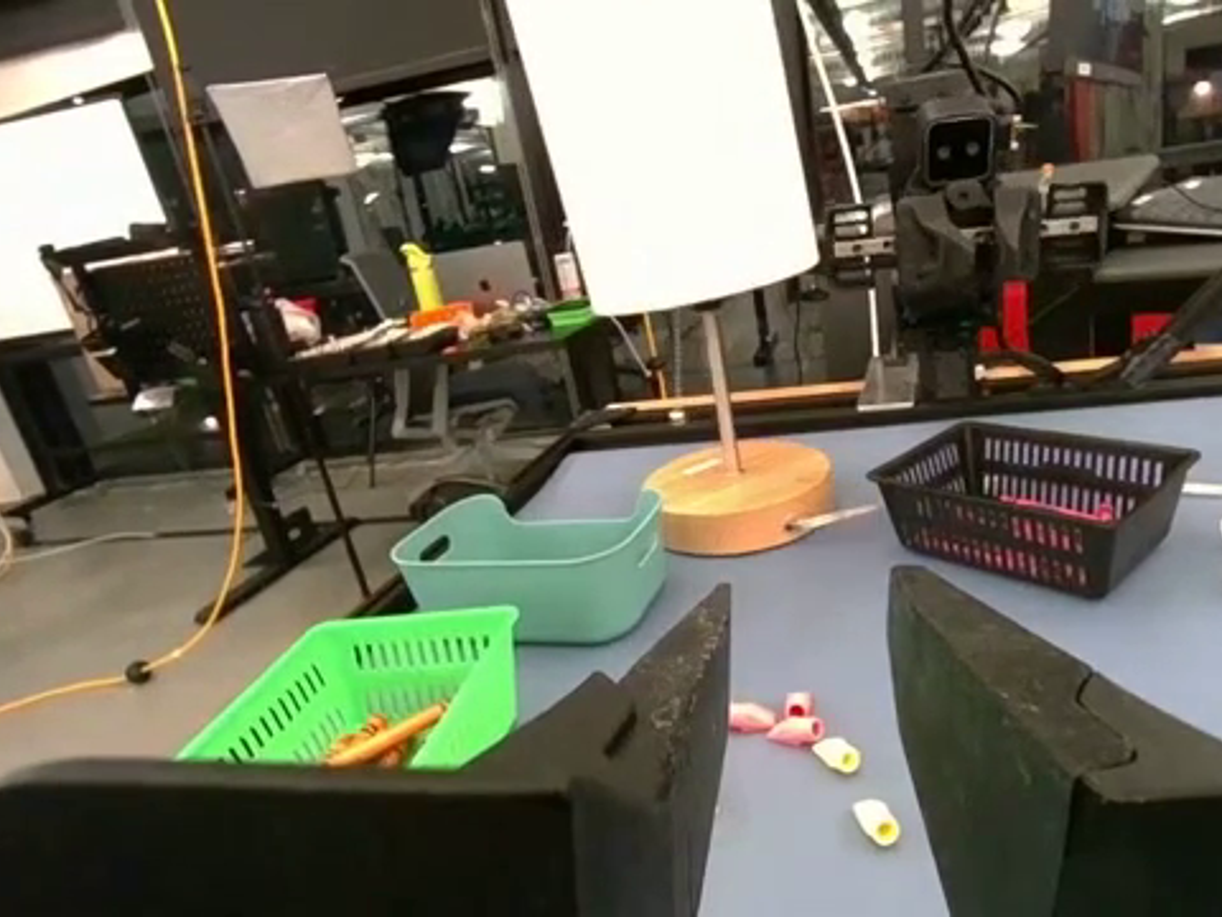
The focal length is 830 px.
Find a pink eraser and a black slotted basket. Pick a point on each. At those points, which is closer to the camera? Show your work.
Pink eraser: at (800, 729), depth ≈ 36.0 cm
Black slotted basket: at (1027, 533), depth ≈ 43.8 cm
Comparison: 36.0 < 43.8
Closer to the camera: pink eraser
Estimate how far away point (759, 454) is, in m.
0.635
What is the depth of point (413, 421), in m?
3.178
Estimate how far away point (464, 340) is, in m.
2.167
